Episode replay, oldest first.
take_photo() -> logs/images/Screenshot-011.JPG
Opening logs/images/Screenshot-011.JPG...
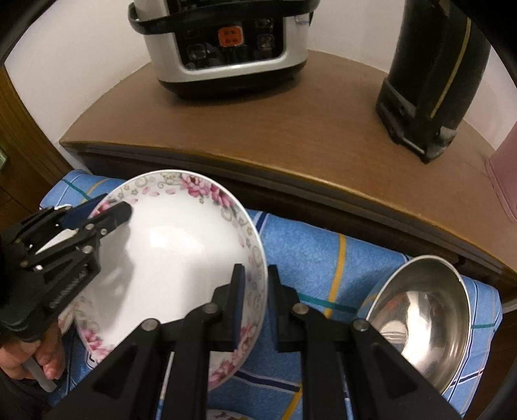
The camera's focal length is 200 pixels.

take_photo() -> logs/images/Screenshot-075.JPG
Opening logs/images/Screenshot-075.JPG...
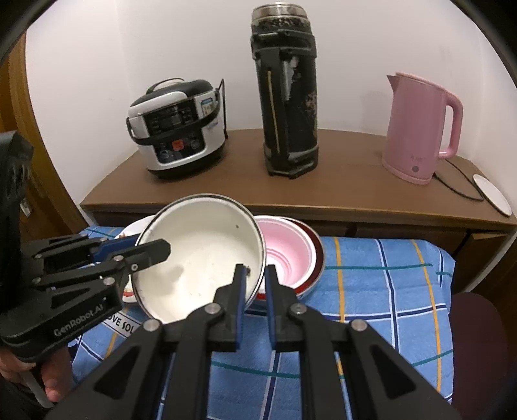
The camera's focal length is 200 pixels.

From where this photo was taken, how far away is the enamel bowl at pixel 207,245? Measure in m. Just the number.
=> 0.172
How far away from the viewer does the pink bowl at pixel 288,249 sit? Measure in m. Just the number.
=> 0.275
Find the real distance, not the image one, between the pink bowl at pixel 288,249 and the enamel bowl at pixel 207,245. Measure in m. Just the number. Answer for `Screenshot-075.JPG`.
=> 0.140
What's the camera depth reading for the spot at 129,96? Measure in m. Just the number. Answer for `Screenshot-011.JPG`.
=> 0.233
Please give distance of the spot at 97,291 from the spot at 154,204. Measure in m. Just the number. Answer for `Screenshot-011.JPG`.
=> 0.104
